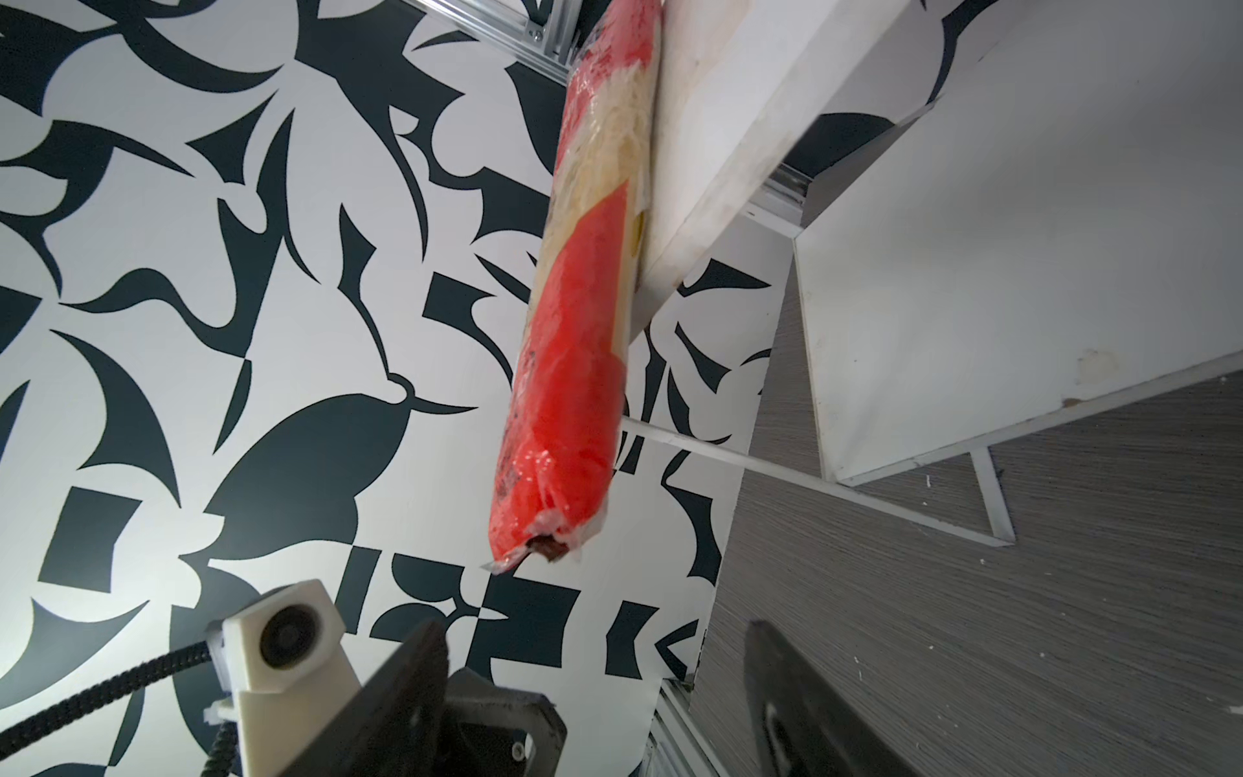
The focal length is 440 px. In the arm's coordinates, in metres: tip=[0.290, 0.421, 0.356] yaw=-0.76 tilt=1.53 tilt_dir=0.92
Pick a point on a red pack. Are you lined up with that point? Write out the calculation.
Red pack: at (571, 376)
Where the gripper would land, going straight down: (1121, 765)
Offset right in the image ≈ 0.029 m (measured parallel to the ground, though from here the point appears left of the landing spot)
Offset up in the image ≈ 0.049 m
Image right, in the arm's axes = (cos(yaw), sin(yaw)) = (cos(-0.76), sin(-0.76)) = (0.725, -0.689)
Image up, in the arm's axes = (-sin(yaw), cos(yaw)) = (0.689, 0.725)
Move = offset right · image right + offset up · image up = 0.029 · (0.725, -0.689) + 0.049 · (0.689, 0.725) = (0.055, 0.016) m
New position = tip + move = (0.290, 0.421) + (0.055, 0.016) = (0.345, 0.437) m
Length of the move = √(0.055² + 0.016²) = 0.057 m
Lined up (within 0.02 m)? 0.057 ≥ 0.02, so no
